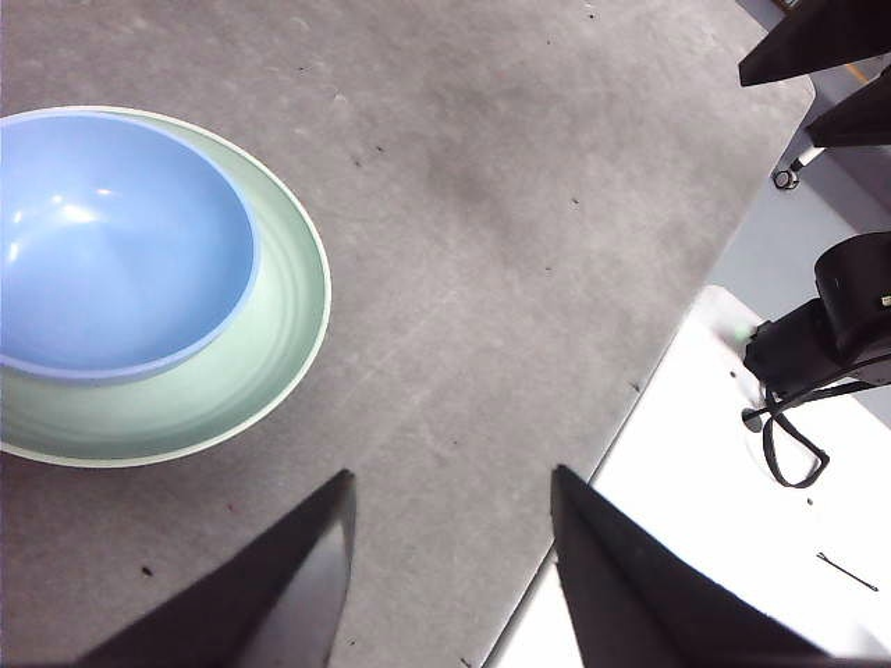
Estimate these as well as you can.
Relative to the green plate @ [169, 416], is steering to the right a move toward or away from it?
Answer:
away from
To centre the green plate @ [169, 416] in a zoomed-in view, which direction should the image itself be dragged, right or left?
Answer:
right
If this photo were flipped left-to-right, on which side would the blue bowl @ [131, 247] appear, right or left?
Answer:
right
